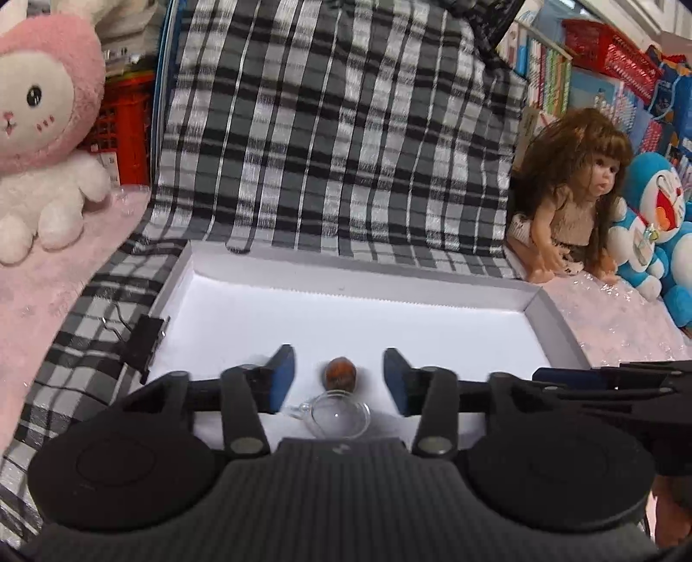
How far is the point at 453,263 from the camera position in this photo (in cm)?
31.7

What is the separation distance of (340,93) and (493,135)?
0.184 m

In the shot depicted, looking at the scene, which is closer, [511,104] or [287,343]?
[287,343]

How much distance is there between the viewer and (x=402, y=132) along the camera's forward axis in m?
0.308

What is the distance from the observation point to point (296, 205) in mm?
310

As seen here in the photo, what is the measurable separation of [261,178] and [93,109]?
0.185 metres

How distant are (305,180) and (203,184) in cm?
9.9

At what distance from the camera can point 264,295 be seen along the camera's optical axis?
229mm

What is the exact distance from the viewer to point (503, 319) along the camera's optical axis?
0.844 ft

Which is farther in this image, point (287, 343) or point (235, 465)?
point (287, 343)

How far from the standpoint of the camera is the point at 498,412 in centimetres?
6.9

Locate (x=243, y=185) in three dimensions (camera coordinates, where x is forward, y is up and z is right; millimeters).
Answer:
(291, 86, -95)

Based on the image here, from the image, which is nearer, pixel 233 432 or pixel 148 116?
pixel 233 432

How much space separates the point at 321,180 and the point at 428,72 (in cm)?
17.0

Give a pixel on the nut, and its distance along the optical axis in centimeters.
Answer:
(341,374), 17.4 centimeters

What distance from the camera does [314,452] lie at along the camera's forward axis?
0.189 feet

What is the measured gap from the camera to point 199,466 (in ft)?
0.162

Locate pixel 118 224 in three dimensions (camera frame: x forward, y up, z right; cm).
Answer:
(26.4, 5.1, -22.4)
